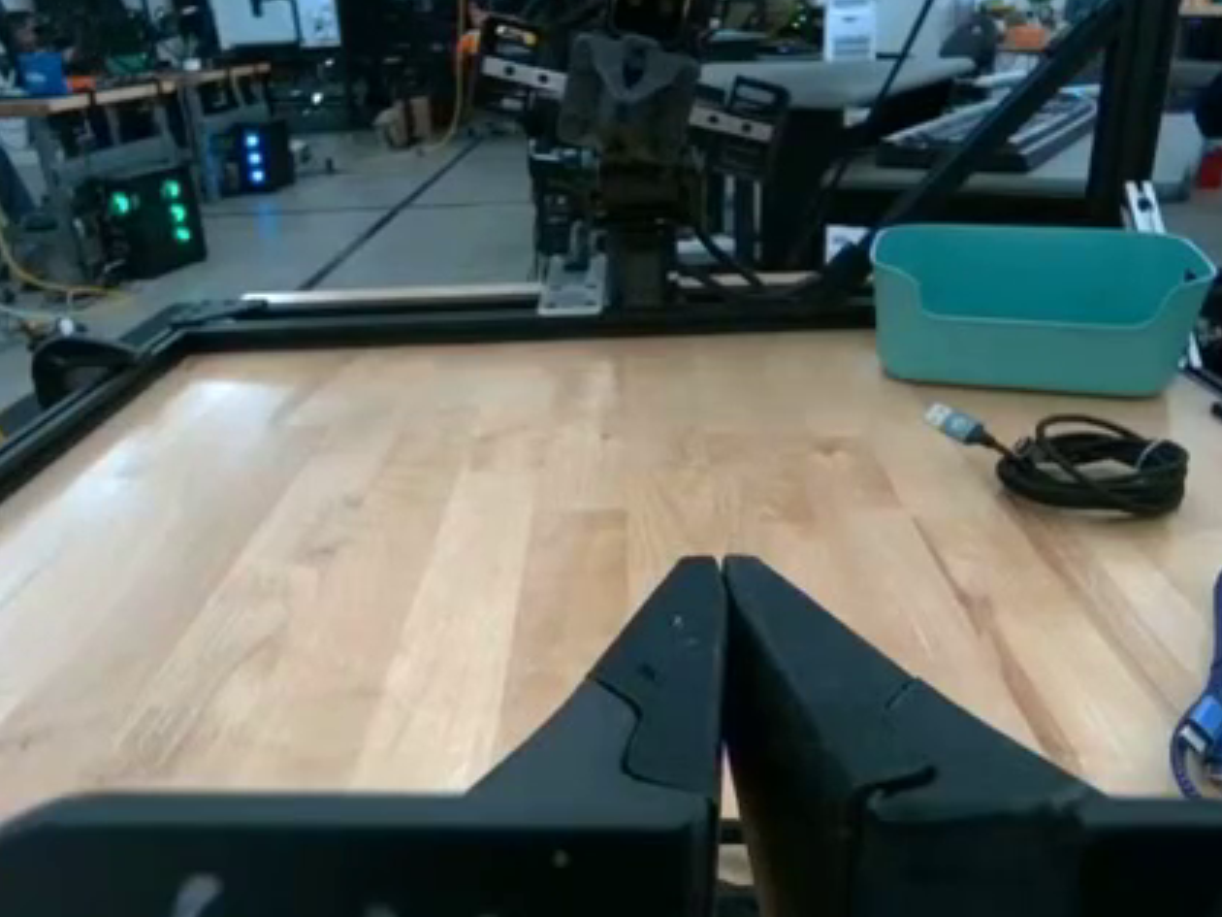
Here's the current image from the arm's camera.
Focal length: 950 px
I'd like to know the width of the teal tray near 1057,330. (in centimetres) Approximately 18.4 cm.
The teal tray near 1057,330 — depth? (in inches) 22.6 in or so.
